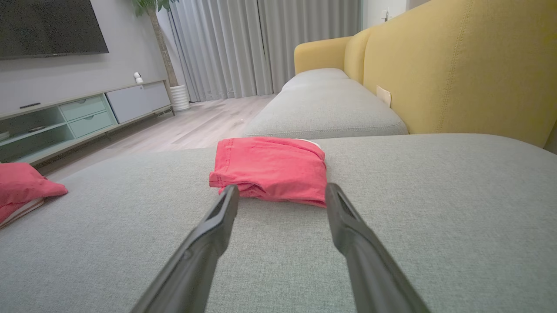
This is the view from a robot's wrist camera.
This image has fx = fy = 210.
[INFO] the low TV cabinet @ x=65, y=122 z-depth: 1.7 m
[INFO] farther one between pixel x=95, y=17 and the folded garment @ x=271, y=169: pixel x=95, y=17
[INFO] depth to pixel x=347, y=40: 2.5 m
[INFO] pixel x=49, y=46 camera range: 1.8 m
